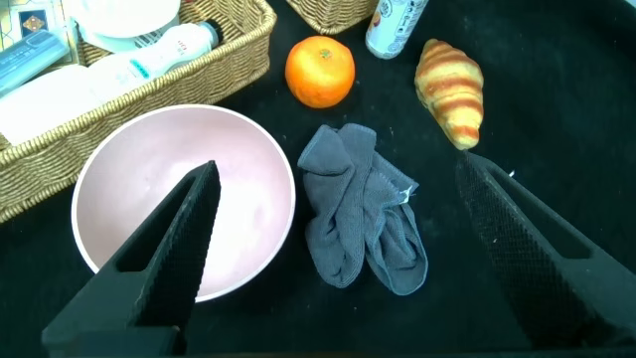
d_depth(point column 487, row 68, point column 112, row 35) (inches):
5.4
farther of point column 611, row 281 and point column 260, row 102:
point column 260, row 102
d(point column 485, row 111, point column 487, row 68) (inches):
3.0
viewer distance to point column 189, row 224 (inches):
3.6
